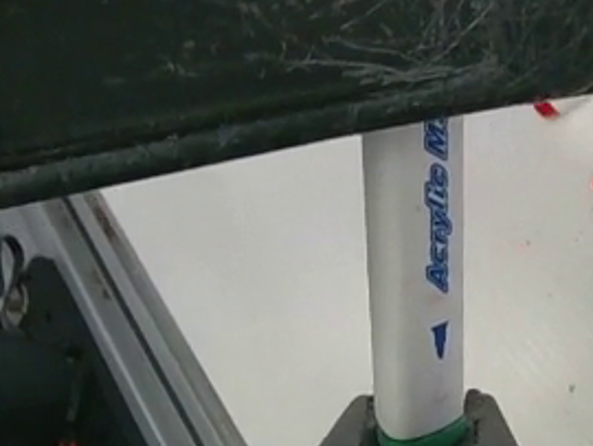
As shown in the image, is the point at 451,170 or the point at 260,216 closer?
the point at 451,170

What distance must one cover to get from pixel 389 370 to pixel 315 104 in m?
0.039

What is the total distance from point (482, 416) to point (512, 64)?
0.056 metres

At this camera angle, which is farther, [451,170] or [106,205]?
[106,205]

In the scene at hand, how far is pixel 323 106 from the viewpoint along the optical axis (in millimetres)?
96

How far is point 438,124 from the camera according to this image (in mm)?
107

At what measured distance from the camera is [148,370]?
470 millimetres

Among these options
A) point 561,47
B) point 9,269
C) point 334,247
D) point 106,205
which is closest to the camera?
point 561,47

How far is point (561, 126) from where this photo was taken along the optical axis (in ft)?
1.063

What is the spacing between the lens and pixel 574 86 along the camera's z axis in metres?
0.091

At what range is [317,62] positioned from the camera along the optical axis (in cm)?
9.5

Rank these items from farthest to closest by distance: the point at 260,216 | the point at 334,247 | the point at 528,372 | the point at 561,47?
the point at 260,216 → the point at 334,247 → the point at 528,372 → the point at 561,47

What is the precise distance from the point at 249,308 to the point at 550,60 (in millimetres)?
349

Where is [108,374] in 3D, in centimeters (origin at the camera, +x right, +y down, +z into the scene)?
(-9.9, 8.2, 48.6)

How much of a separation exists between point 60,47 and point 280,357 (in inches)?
12.42

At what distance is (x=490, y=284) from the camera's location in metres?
0.329

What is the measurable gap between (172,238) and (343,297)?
13.9cm

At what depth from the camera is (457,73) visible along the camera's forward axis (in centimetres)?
9.2

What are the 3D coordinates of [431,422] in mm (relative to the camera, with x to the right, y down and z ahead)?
(18, 27, 116)

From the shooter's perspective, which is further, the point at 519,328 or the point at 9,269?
the point at 9,269

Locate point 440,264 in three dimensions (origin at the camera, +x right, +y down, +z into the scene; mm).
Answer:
(19, 5, 111)

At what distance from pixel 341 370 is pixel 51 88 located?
0.288 meters

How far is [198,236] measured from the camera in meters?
0.474
